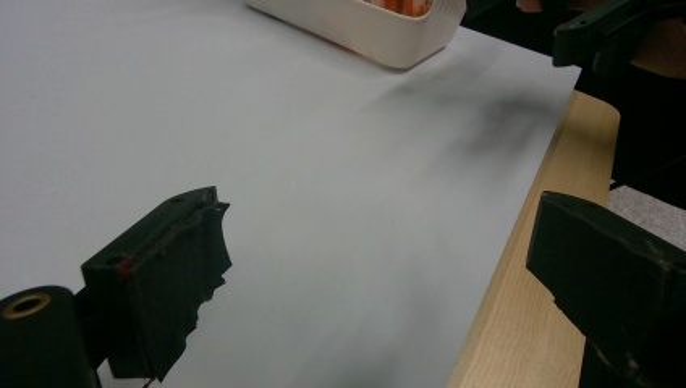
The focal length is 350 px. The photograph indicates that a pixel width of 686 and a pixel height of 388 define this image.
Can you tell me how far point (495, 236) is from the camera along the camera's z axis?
20.3 cm

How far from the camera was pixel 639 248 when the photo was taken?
0.060m

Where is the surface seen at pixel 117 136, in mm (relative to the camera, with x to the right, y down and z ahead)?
(-138, -35, 213)

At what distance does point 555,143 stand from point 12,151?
40.4cm

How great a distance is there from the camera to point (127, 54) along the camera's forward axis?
282mm

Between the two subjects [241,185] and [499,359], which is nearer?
[499,359]

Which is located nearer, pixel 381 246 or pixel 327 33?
pixel 381 246

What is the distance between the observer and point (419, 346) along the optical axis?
0.150 metres

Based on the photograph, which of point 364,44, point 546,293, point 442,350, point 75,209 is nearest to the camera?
point 442,350

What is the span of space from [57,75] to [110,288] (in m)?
0.264

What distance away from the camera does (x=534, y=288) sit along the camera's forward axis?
206mm

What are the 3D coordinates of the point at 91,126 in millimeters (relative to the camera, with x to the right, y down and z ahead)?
(-155, -42, 215)

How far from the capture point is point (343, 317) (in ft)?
0.505

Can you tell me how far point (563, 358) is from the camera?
0.584 ft

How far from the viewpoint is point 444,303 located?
16.7 centimetres

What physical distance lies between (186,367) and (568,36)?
0.236 meters

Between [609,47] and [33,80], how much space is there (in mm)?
428
